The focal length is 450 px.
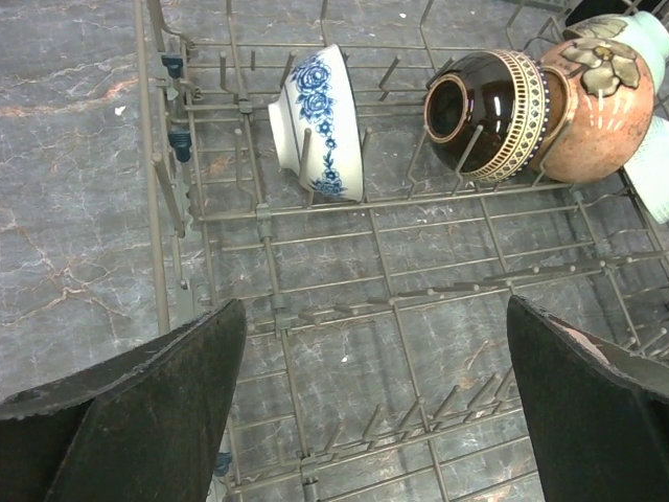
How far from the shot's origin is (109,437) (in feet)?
0.257

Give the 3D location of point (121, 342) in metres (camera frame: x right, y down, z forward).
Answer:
(-0.154, 0.067, 0.344)

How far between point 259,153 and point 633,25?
14.40 inches

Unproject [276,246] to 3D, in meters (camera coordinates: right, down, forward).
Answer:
(-0.048, -0.004, 0.391)

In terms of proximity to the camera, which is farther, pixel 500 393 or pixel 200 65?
pixel 200 65

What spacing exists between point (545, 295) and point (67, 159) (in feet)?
1.434

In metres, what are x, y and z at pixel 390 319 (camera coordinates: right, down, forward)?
(0.049, 0.059, 0.386)

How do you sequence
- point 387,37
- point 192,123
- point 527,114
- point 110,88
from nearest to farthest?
point 527,114
point 192,123
point 110,88
point 387,37

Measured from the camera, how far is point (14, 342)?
0.333 metres

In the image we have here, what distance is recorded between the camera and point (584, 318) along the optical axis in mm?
421

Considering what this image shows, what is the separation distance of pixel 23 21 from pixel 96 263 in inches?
9.39

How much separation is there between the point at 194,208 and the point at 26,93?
173 mm

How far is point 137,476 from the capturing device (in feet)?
0.284

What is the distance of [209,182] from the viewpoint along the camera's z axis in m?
0.398

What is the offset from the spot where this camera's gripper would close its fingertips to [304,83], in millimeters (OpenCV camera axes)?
(-33, -132, 159)

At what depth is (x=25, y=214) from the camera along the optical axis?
14.37 inches

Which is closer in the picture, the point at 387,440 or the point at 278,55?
the point at 387,440

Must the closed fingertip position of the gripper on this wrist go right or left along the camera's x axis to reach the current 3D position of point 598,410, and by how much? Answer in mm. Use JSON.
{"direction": "right", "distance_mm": 37}

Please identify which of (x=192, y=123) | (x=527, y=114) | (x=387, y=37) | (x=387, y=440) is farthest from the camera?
(x=387, y=37)

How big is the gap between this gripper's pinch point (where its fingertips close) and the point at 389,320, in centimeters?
24.3

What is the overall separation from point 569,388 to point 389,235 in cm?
32.3

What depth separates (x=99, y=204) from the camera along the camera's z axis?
37.8 centimetres

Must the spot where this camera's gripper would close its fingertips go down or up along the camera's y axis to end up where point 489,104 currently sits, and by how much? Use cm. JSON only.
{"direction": "up", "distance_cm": 12.9}

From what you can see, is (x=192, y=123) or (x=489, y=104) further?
(x=192, y=123)

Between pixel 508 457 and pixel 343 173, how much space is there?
26.8cm

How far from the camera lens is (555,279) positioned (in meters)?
0.426

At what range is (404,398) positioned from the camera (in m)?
0.364
